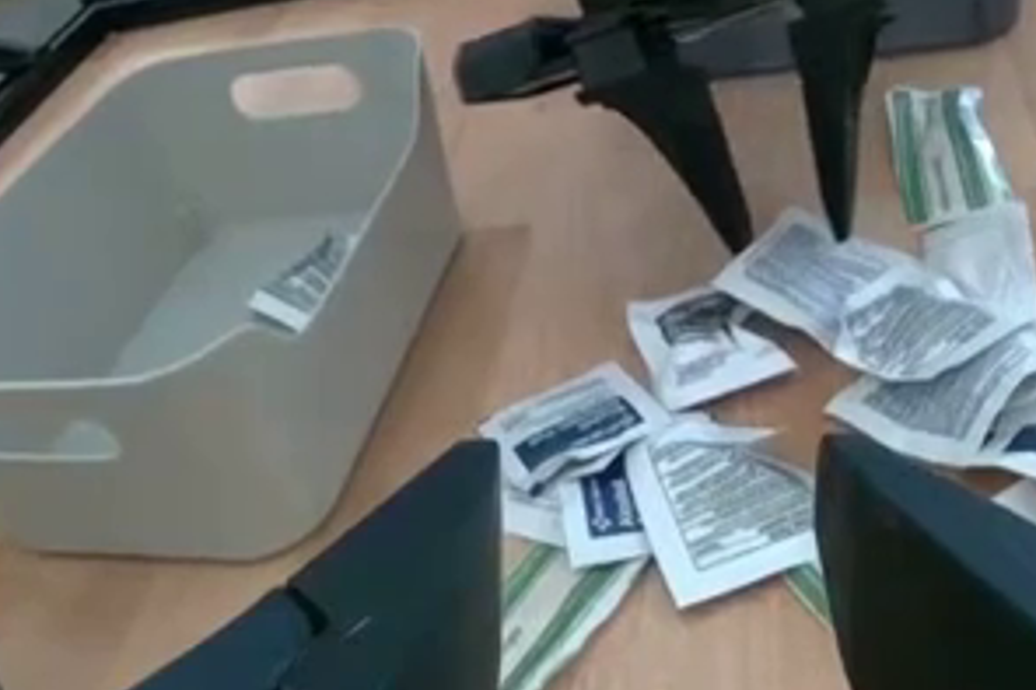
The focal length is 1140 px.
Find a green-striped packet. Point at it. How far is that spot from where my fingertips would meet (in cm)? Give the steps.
Where the fingertips would meet: at (649, 475), depth: about 11.0 cm
Green-striped packet: at (950, 176), depth: about 39.5 cm
Forward = object depth - fingertip depth = 39.5 - 11.0 = 28.5 cm
Right of the fingertips: about 13.1 cm
Down from the fingertips: about -5.4 cm
Total distance = sqrt(forward^2 + right^2 + down^2) = sqrt(28.5^2 + 13.1^2 + (-5.4)^2) = 31.8 cm
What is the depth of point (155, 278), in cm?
45.3
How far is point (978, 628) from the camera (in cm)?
7.4
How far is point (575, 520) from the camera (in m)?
0.306
